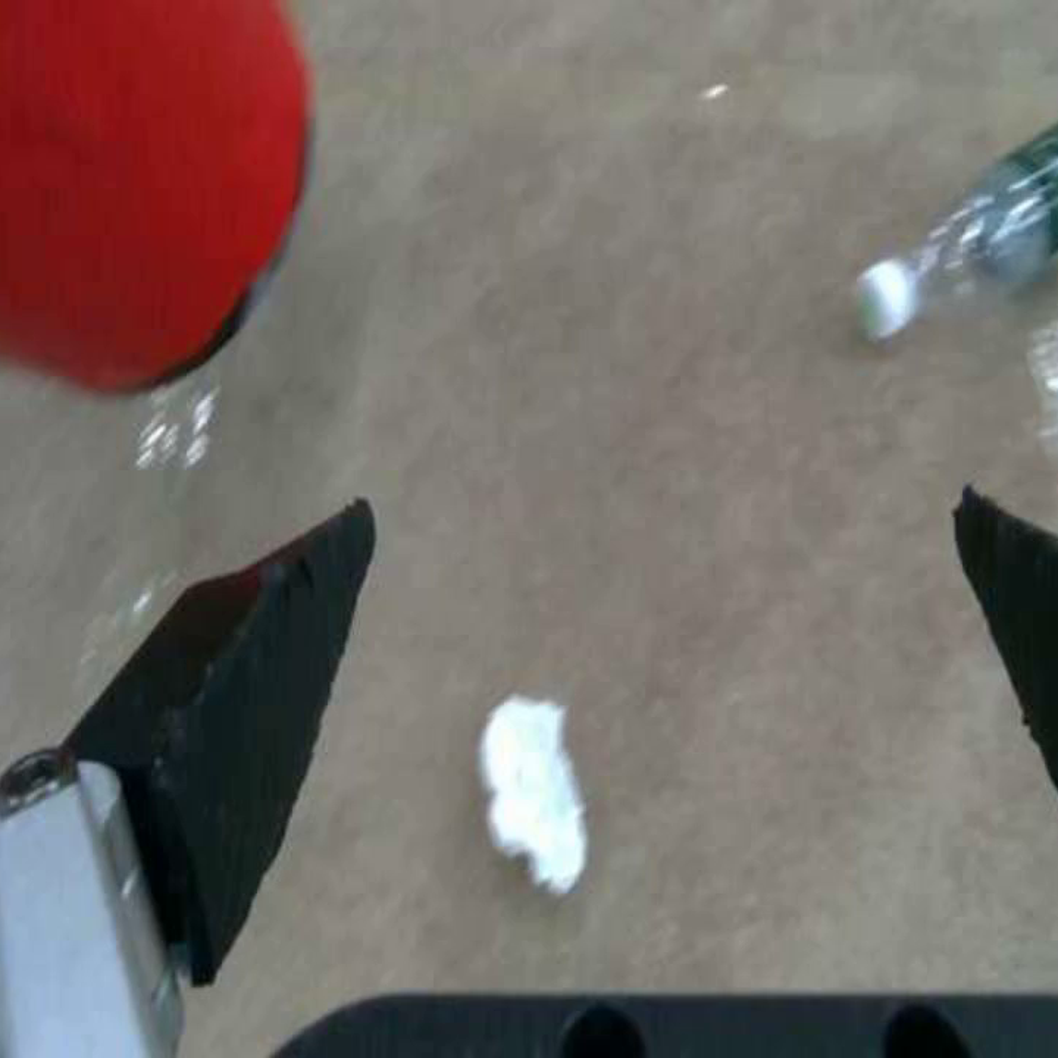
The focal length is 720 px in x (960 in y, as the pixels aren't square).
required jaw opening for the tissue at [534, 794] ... 0.04 metres
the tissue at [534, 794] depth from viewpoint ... 0.33 metres
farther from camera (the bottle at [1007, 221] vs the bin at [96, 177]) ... the bottle
